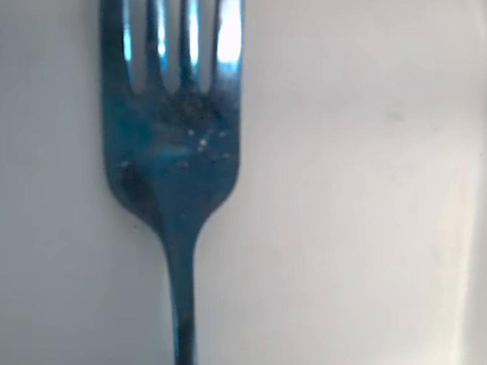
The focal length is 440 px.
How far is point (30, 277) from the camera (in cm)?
7.9
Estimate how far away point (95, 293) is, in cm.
8.4
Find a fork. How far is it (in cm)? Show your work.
Position in the image: (169, 132)
Endpoints: (104, 152), (239, 158)
Size in pixels = sqrt((239 - 104)**2 + (158 - 152)**2) = 135 px
Physical size ~ 2.4 cm
Depth = focal length * physical size / size in pixels = 440 * 2.4 / 135 = 7.8 cm
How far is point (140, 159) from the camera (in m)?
0.074
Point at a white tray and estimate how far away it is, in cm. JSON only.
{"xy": [5, 351], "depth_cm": 8.1}
